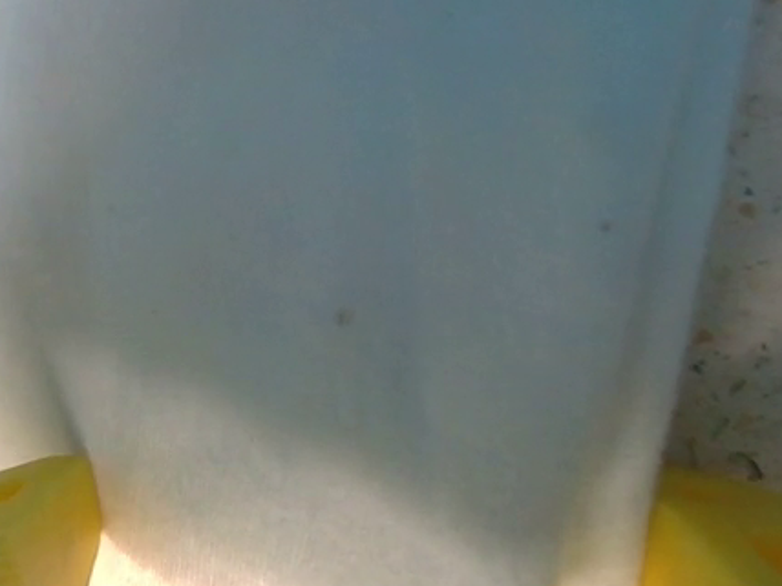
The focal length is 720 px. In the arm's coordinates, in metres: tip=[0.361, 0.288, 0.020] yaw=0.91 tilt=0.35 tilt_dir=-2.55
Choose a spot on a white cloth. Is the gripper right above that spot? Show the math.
White cloth: at (243, 141)
Spot straight below the gripper: (340, 491)
Offset right in the picture ≈ -0.011 m
Offset up in the picture ≈ 0.046 m
Picture right, in the arm's axes = (cos(yaw), sin(yaw)) = (cos(0.91), sin(0.91)) = (0.614, 0.790)
Picture up, in the arm's axes = (-sin(yaw), cos(yaw)) = (-0.790, 0.614)
Move = offset right × picture right + offset up × picture up = -0.011 × (0.614, 0.790) + 0.046 × (-0.790, 0.614) = (-0.043, 0.020) m
Target = tip + move = (0.361, 0.288) + (-0.043, 0.020) = (0.318, 0.308) m
Distance to move = √((-0.043)² + 0.020²) = 0.047 m
Lined up (within 0.02 m)? 0.047 ≥ 0.02, so no
